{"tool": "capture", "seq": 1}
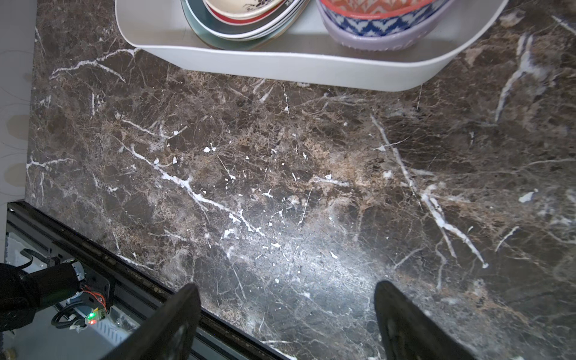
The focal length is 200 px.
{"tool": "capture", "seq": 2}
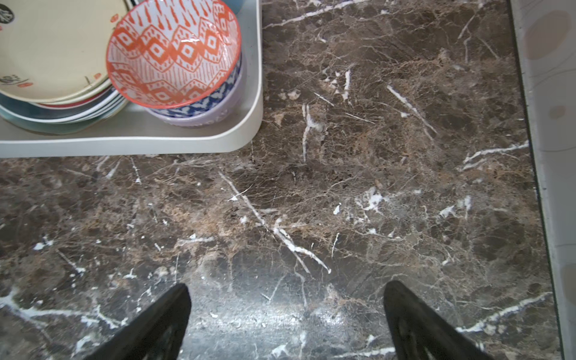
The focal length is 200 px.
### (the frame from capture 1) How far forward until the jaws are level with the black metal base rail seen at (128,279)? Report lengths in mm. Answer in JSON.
{"result_mm": 186}

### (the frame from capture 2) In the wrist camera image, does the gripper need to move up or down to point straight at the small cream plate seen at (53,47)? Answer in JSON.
{"result": "up"}

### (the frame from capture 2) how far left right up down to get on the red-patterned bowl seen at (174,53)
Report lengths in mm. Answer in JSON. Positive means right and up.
{"right_mm": -116, "up_mm": 102}

